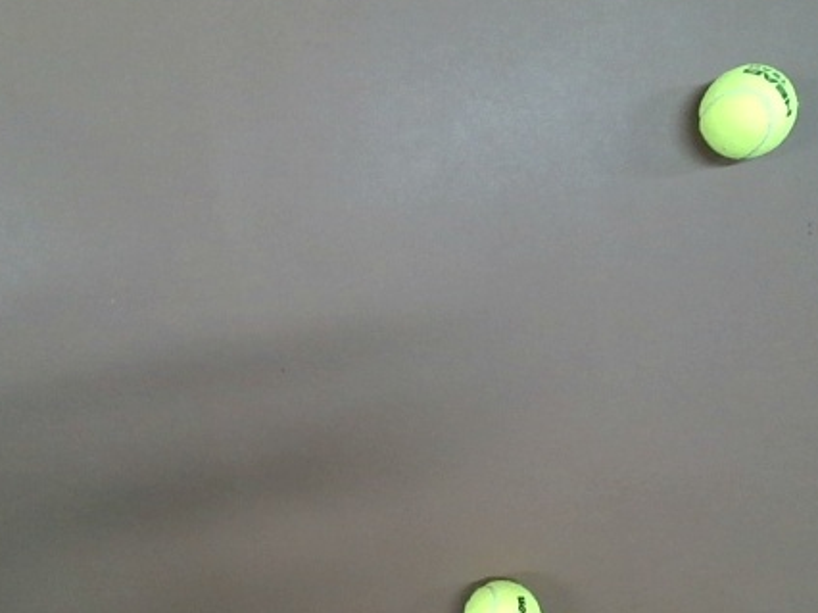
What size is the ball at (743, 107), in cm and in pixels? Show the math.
Actual size: about 6.5 cm
Endpoints: (716, 80), (780, 144)
Size in the image = sqrt((780 - 716)^2 + (144 - 80)^2) = 91 px
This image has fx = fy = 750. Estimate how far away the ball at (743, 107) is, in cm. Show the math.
Distance from the camera = focal length * actual size / size in the image = 750 * 6.5 / 91 = 53.6 cm
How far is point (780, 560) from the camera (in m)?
0.656
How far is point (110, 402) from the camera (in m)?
0.636
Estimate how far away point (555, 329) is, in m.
0.616
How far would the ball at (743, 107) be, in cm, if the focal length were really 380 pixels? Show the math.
Distance from the camera = focal length * actual size / size in the image = 380 * 6.5 / 91 = 27.1 cm
